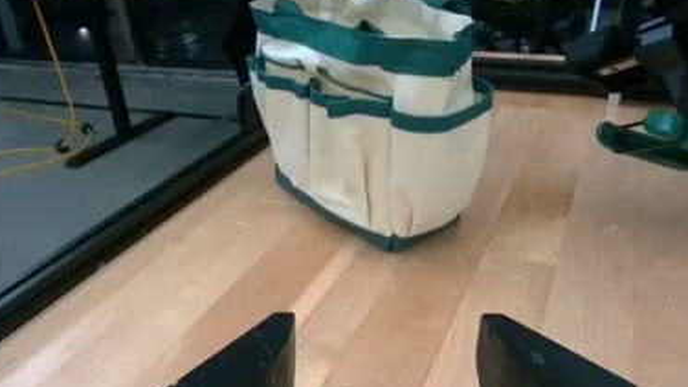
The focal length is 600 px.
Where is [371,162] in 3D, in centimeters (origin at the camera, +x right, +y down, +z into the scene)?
(1.7, -1.9, 37.5)

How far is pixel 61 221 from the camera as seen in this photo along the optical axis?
2.162 metres

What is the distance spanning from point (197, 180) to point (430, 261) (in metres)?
0.210

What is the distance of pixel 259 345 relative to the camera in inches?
3.49

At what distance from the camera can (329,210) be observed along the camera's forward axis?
419 mm

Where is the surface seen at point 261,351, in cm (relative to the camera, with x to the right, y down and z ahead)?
(-1.2, 2.3, 8.6)

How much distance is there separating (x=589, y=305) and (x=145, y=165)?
2480mm

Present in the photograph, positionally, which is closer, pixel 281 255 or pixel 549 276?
pixel 549 276

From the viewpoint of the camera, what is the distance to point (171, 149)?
275.7cm

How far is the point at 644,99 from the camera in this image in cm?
63.6

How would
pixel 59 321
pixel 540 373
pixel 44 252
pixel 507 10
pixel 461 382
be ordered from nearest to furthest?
pixel 540 373
pixel 461 382
pixel 59 321
pixel 44 252
pixel 507 10

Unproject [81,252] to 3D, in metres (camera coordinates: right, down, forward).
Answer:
(-0.172, 0.039, 0.381)

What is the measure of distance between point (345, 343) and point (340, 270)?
7.0cm

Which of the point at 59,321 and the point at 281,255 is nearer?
the point at 59,321

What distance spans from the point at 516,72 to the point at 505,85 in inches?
0.81

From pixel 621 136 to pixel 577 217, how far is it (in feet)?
0.209

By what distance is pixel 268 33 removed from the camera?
1.358 ft

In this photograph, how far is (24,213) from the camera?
2.236m

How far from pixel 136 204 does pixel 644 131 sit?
13.77 inches

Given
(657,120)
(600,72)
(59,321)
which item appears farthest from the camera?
(600,72)

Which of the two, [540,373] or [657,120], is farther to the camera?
[657,120]

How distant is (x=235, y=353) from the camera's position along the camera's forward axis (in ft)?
0.279

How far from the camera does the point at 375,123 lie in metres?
0.364
